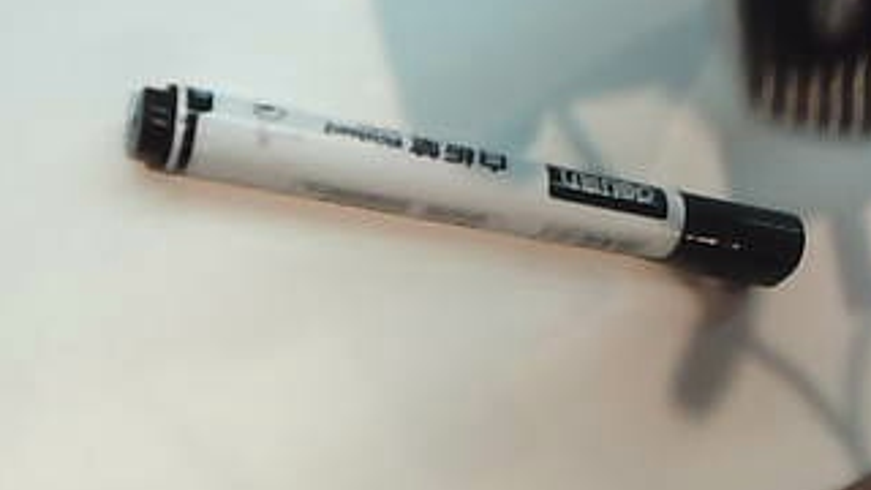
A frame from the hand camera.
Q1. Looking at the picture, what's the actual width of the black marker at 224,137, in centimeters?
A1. 1.6 centimeters

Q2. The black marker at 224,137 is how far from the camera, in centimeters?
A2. 22.6 centimeters

